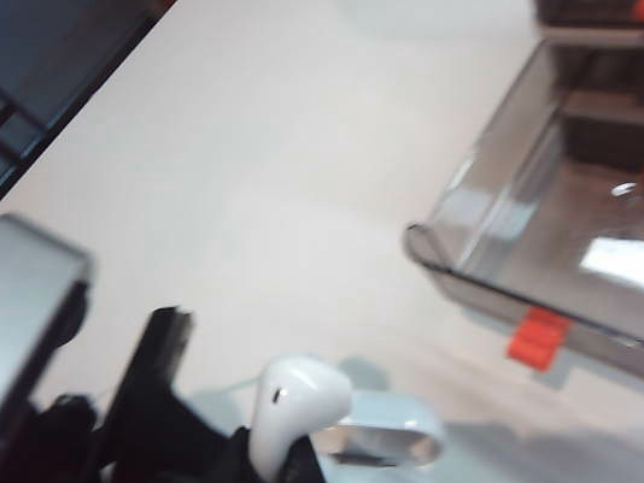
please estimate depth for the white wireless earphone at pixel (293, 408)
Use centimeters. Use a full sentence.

In this image, the depth of the white wireless earphone at pixel (293, 408) is roughly 9.0 cm.

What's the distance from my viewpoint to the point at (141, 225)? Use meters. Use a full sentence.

The point at (141, 225) is at a depth of 0.523 m.

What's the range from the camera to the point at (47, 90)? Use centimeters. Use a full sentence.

The camera sees the point at (47, 90) at a depth of 275.8 cm.

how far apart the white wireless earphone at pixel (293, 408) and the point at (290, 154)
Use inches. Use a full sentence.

The estimated distance from the point at (290, 154) to the white wireless earphone at pixel (293, 408) is 15.6 in.

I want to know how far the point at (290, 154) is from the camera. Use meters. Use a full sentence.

The point at (290, 154) is at a depth of 0.473 m.

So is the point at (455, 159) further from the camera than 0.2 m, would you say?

Yes.

